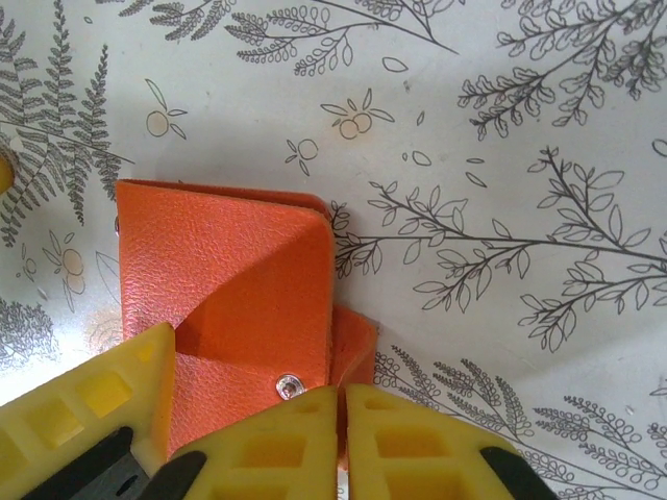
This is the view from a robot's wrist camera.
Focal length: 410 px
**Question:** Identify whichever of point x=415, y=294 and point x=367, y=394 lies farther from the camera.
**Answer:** point x=415, y=294

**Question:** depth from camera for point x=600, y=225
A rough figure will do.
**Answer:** 9 cm

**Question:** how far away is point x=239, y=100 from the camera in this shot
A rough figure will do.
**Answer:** 12 cm

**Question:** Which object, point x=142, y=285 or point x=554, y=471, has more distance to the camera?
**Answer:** point x=142, y=285

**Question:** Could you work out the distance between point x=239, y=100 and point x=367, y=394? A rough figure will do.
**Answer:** 9 cm

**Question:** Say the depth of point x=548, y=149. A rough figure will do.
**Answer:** 9 cm

